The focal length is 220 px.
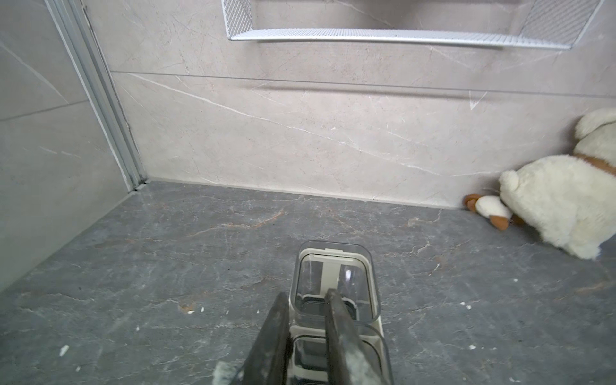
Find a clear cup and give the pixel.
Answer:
[333,248]

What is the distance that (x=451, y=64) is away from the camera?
0.37m

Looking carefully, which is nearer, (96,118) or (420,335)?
(420,335)

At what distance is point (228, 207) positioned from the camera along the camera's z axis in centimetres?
45.5

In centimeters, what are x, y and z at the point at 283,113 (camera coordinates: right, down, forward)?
(-5.0, -14.0, 45.2)

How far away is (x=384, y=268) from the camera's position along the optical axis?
1.119 feet

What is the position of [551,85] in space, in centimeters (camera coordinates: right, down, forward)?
(42.0, -15.9, 36.9)

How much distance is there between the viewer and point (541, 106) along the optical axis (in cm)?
38.6

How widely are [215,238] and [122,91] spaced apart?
38.9cm

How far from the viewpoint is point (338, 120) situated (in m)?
0.44

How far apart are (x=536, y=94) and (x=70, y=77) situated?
870 mm

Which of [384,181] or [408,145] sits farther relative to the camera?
[384,181]

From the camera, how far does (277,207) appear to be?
0.46m

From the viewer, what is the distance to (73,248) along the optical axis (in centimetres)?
35.9

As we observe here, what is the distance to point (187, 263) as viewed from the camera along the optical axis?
340mm

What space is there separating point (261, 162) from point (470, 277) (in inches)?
17.42

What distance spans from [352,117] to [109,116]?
52.7cm
